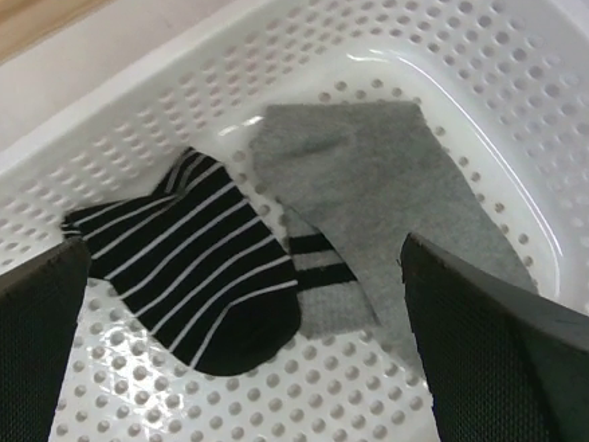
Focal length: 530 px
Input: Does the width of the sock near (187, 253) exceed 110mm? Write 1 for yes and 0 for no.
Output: 0
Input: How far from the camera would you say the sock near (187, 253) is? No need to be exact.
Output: Roughly 254mm from the viewpoint.
